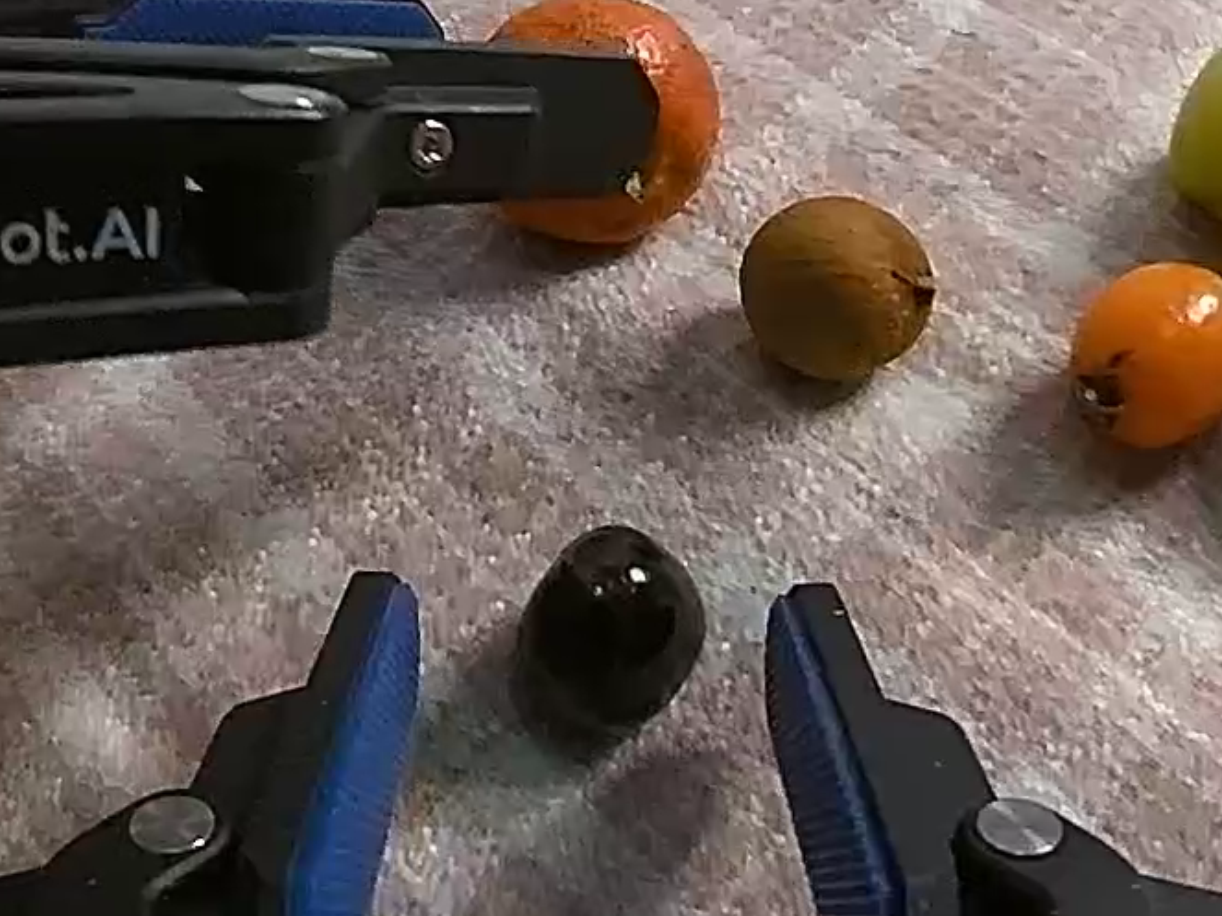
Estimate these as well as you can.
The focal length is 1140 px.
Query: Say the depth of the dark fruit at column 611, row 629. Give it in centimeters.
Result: 12.4
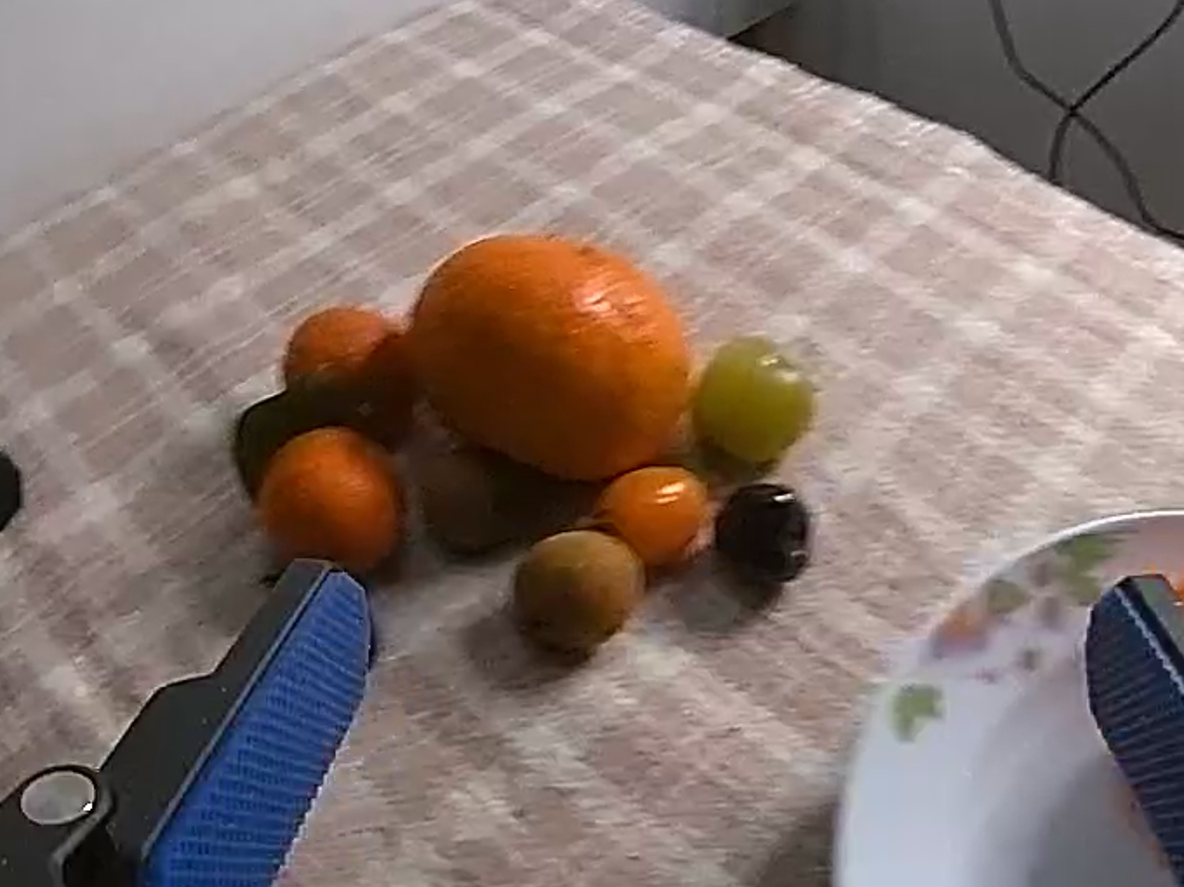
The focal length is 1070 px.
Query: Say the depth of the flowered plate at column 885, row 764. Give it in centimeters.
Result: 19.3
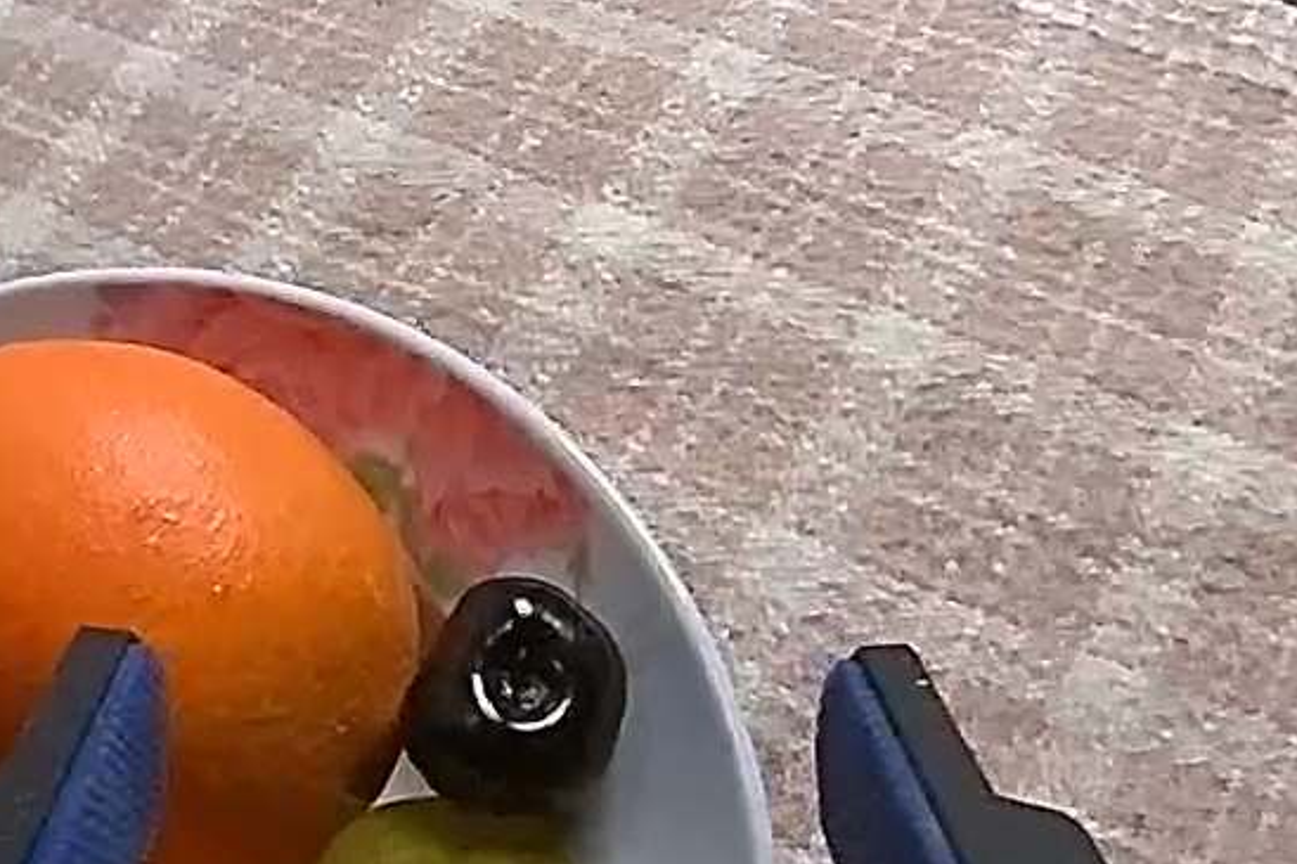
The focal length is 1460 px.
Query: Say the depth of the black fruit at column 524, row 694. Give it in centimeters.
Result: 14.4
